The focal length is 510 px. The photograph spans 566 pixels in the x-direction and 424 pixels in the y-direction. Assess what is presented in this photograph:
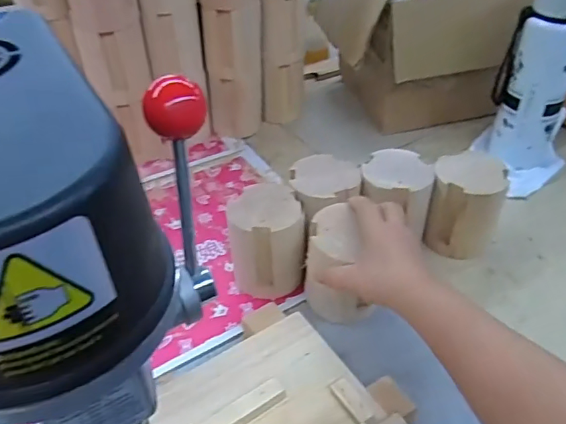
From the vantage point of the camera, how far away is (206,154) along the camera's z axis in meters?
0.757

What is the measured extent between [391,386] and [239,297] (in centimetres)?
19.3

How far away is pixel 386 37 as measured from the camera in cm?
68.1

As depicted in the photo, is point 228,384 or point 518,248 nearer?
point 228,384

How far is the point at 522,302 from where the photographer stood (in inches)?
21.47

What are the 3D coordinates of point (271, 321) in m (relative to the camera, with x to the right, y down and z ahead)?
(-0.011, 0.107, 0.496)

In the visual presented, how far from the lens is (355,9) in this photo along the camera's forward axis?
710 millimetres

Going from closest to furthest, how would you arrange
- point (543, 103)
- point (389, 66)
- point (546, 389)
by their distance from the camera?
1. point (546, 389)
2. point (543, 103)
3. point (389, 66)

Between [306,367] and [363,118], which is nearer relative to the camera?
[306,367]

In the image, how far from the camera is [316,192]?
535mm

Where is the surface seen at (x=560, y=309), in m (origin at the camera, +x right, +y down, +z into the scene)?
(0.291, 0.102, 0.533)

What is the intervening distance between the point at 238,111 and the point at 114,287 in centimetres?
62.5

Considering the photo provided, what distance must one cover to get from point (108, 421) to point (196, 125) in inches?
5.38

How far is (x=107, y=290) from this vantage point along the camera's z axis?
0.497ft

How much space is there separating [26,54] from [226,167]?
20.91 inches

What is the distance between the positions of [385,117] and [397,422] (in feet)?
1.665

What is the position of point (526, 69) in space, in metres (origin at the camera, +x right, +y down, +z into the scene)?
(0.296, -0.173, 0.618)

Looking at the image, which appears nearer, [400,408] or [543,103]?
[400,408]

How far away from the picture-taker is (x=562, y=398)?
29.8 centimetres

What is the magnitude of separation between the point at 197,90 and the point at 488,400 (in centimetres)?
26.9

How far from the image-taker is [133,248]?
162 mm

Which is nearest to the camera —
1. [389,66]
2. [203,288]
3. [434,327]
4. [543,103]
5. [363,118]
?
[203,288]

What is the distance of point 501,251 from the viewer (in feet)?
1.909
